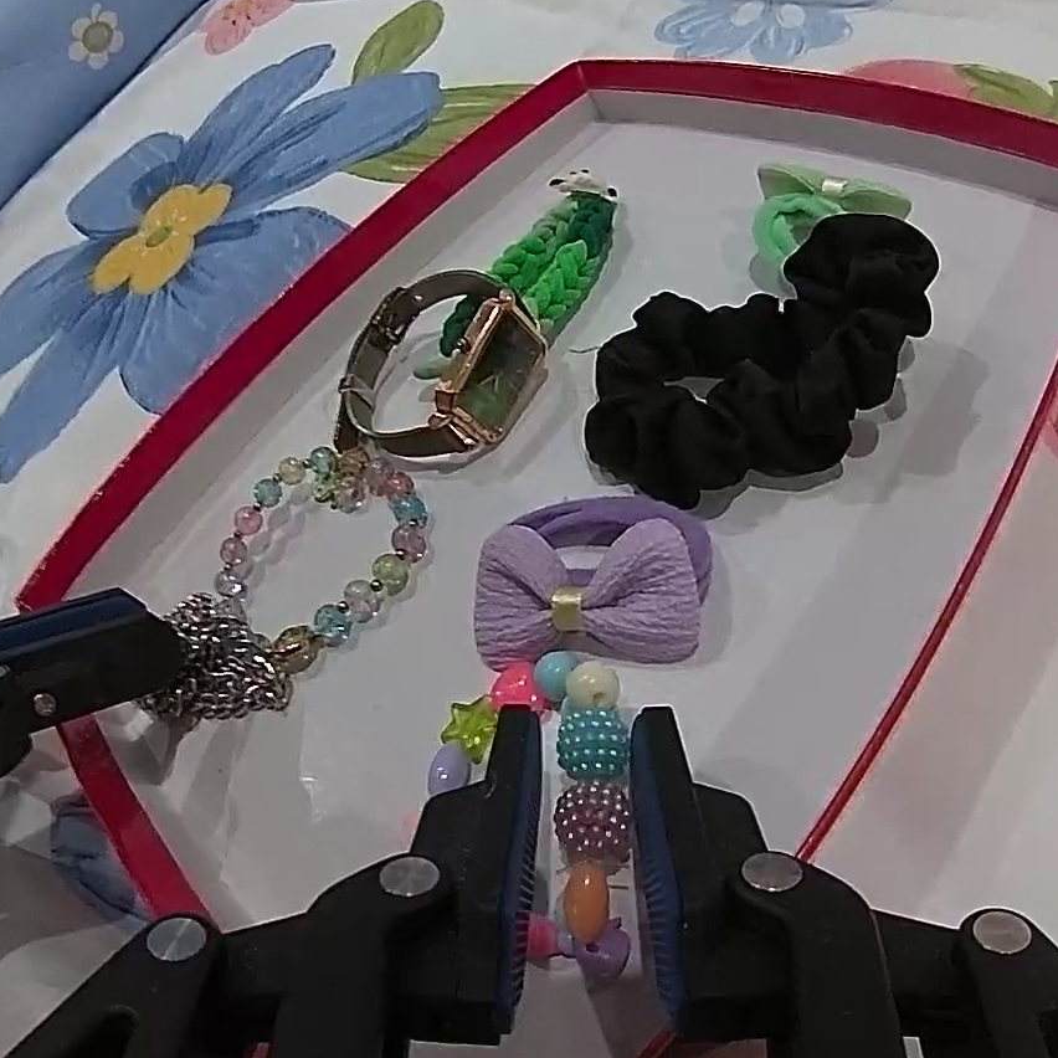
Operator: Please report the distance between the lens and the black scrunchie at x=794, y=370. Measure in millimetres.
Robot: 162 millimetres
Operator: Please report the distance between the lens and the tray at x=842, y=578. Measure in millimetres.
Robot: 147 millimetres
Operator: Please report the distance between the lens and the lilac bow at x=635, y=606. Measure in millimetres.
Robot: 145 millimetres
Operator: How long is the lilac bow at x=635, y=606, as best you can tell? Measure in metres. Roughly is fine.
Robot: 0.05 metres
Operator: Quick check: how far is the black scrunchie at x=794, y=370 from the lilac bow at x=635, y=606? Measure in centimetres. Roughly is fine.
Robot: 6 centimetres
